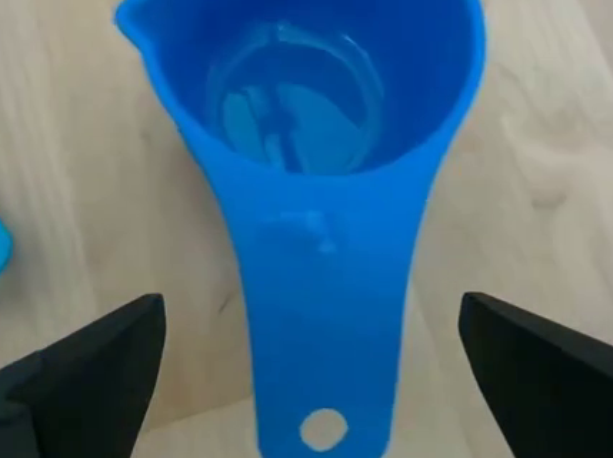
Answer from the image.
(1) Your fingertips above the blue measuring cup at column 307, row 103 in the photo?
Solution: No.
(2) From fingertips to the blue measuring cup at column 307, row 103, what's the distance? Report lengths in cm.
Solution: 7.4 centimeters.
